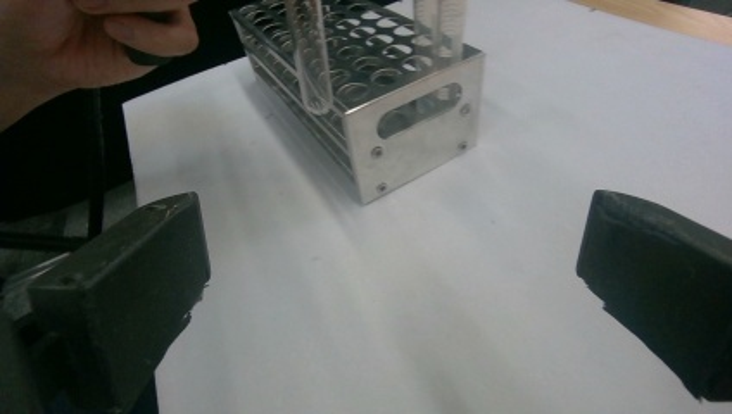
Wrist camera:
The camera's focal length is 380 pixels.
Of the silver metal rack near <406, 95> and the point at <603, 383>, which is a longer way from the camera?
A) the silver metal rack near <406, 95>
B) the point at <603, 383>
A)

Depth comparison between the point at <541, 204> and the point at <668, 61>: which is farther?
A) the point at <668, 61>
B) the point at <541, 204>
A)

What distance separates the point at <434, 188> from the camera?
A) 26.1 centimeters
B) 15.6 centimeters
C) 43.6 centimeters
A)

